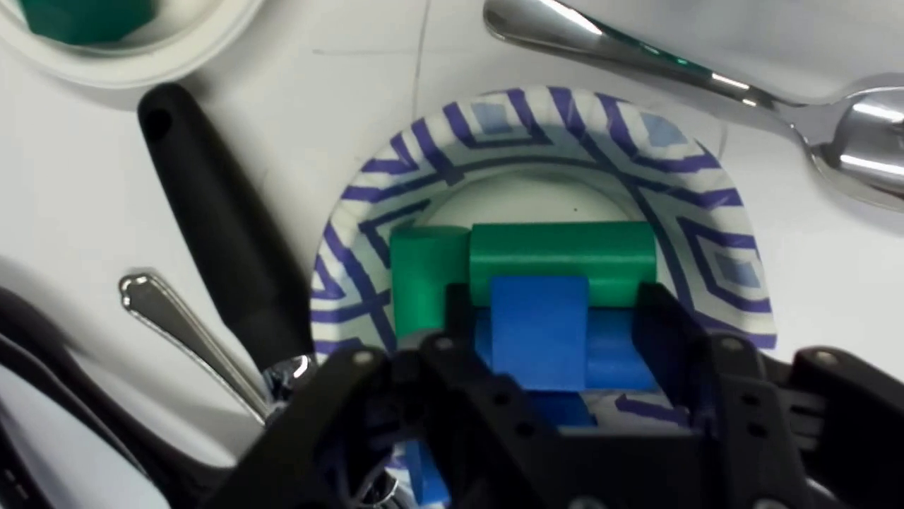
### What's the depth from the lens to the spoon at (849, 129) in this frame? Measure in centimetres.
16.3 centimetres

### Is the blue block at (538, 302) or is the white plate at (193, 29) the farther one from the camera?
the white plate

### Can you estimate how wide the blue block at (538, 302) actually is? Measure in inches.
1.1 inches

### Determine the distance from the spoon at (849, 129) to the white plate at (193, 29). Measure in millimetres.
224 millimetres

